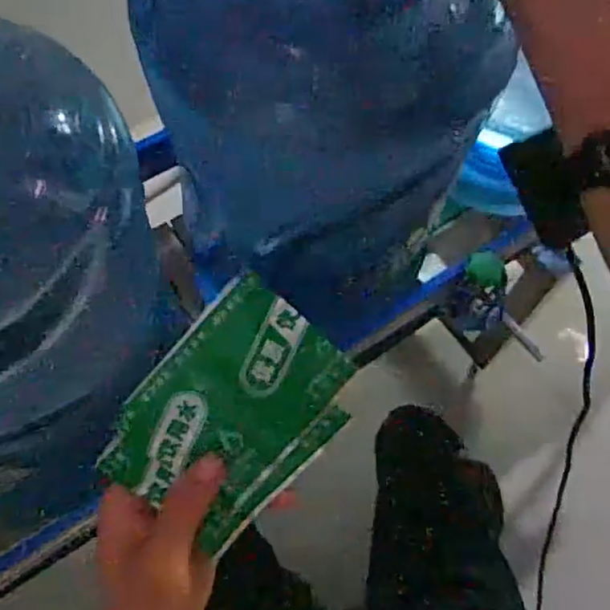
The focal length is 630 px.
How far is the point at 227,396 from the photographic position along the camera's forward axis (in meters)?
0.32

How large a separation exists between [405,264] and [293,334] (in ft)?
0.87

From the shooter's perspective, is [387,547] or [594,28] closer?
[594,28]

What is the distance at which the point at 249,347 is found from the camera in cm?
31.4

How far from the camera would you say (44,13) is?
114.3 cm

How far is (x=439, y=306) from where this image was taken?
0.66 meters

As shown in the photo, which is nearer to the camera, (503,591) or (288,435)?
(288,435)

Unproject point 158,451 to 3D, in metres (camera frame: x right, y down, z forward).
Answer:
(-0.073, 0.073, 0.314)

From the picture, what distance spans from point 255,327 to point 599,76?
0.21 metres

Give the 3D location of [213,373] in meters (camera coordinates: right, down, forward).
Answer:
(-0.046, 0.034, 0.313)

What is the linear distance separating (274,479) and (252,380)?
5.3 centimetres

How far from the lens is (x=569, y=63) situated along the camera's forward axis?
0.32 metres

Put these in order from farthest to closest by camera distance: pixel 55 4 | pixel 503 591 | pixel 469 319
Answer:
pixel 55 4
pixel 503 591
pixel 469 319

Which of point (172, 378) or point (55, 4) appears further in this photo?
point (55, 4)

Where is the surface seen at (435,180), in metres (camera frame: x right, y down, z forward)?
(0.103, -0.098, 0.500)

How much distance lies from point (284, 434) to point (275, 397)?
0.77 inches

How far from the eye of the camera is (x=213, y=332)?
311 mm

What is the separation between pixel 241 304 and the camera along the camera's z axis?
1.023ft

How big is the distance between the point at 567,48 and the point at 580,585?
2.580 ft

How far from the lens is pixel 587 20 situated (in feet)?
1.01

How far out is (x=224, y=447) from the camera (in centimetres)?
31.7

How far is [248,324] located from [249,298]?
1.3 cm

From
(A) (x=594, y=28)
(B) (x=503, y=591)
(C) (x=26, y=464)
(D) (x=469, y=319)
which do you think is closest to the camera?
(A) (x=594, y=28)
